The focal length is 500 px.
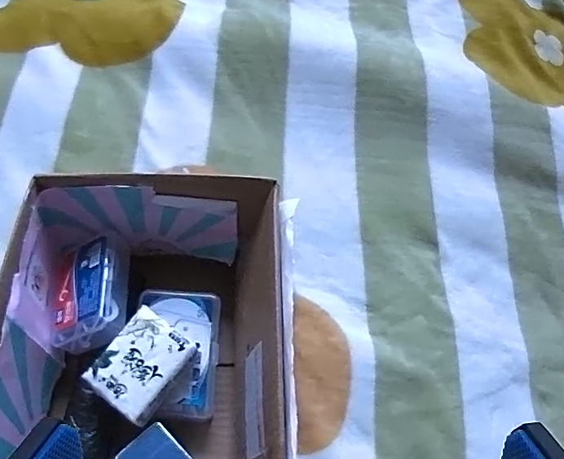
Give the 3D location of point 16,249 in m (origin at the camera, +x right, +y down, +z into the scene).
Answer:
(-0.164, 0.009, 0.281)

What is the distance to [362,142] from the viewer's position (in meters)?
0.47

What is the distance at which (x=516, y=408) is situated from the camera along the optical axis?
14.15 inches

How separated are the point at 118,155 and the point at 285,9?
0.869 feet

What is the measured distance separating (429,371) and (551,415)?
0.12m

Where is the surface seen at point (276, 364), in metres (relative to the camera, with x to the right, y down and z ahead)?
(-0.003, 0.070, 0.256)

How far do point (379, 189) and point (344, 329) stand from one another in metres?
0.14

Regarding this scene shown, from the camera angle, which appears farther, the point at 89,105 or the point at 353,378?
the point at 89,105

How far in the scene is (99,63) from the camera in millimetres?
466

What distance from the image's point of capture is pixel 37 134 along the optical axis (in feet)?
1.39

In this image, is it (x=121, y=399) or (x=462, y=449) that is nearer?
(x=121, y=399)

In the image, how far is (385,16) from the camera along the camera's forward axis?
1.840ft

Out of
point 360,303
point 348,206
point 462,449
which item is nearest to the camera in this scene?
point 462,449

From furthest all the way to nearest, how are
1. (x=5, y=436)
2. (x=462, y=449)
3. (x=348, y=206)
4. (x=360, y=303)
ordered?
(x=348, y=206) > (x=360, y=303) > (x=462, y=449) > (x=5, y=436)

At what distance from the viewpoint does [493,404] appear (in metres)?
0.36

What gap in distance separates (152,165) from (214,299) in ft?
0.50

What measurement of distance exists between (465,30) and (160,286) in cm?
46.4

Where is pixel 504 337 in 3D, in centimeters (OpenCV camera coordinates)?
(19.0, 8.9, 39.2)

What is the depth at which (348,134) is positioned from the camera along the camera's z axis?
472 millimetres

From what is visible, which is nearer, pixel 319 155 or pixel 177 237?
pixel 177 237

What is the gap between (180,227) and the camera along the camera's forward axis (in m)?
0.35

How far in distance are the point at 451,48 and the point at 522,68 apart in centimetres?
9.1

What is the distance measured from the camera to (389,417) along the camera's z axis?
1.146 feet
